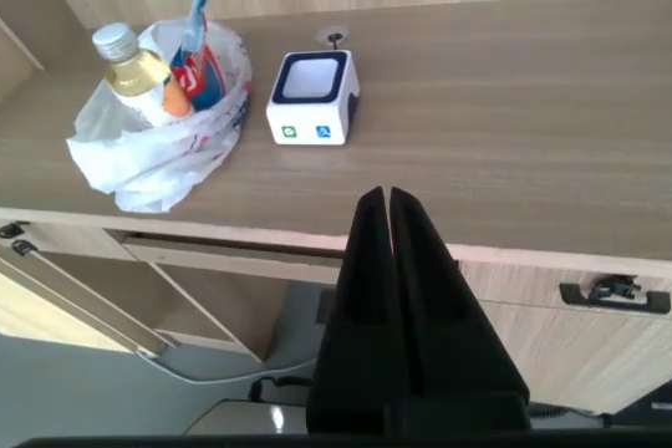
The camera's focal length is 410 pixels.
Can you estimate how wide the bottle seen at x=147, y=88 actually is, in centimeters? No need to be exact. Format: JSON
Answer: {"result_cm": 6}
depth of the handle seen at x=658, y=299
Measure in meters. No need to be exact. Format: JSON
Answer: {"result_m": 0.43}
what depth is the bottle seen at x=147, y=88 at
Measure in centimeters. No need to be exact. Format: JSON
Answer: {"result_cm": 44}
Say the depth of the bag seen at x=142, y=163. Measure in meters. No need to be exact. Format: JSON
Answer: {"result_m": 0.47}
